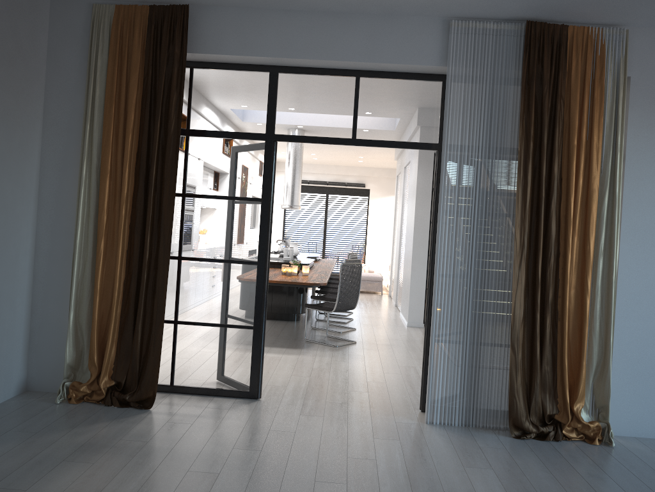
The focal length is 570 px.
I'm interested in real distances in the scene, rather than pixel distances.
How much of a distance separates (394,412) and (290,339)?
284 cm

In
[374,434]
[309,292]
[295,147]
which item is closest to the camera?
[374,434]

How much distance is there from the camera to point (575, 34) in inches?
166

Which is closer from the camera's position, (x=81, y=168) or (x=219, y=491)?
(x=219, y=491)

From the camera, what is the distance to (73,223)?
4.43m

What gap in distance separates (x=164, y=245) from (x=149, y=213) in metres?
0.27

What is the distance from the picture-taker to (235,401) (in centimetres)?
449

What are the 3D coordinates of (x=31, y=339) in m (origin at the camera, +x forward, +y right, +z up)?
(4.45, -2.33, -0.85)

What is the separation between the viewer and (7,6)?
3915 mm

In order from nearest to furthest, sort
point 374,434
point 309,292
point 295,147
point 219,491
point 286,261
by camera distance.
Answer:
point 219,491, point 374,434, point 286,261, point 309,292, point 295,147

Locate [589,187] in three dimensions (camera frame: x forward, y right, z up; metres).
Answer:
(4.17, 1.93, 0.32)

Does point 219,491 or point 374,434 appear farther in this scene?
point 374,434

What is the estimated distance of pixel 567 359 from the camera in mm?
4193

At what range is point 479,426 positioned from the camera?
426 centimetres

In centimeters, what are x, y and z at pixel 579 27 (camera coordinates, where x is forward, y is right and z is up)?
(423, 188, 152)

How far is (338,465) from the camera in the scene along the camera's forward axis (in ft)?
11.2

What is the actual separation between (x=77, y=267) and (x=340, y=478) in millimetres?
2523

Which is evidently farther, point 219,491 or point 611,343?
point 611,343

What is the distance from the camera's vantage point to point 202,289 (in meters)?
4.62

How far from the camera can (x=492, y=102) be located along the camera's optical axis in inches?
169

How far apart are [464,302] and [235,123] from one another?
2291 millimetres

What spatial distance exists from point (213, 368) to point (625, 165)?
3.57 meters

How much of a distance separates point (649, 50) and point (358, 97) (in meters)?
2.21
